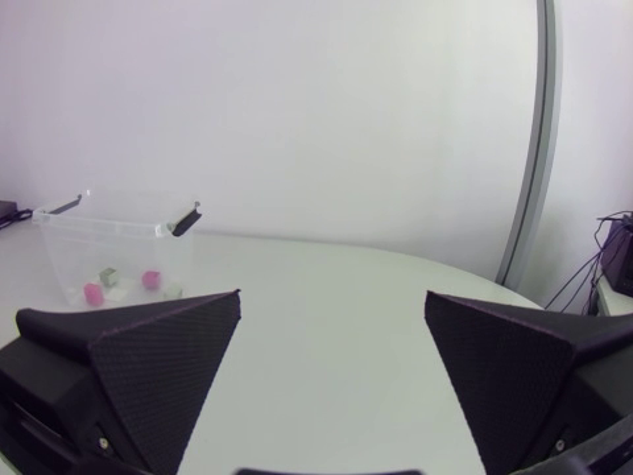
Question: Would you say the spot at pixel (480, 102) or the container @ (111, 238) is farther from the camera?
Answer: The spot at pixel (480, 102)

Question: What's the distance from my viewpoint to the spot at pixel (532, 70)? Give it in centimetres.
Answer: 67.2 centimetres

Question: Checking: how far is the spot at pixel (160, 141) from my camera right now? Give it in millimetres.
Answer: 727 millimetres

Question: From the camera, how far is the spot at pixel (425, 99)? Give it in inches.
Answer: 28.2 inches

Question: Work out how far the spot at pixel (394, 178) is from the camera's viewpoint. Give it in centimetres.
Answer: 79.4 centimetres

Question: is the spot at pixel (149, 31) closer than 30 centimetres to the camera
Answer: No

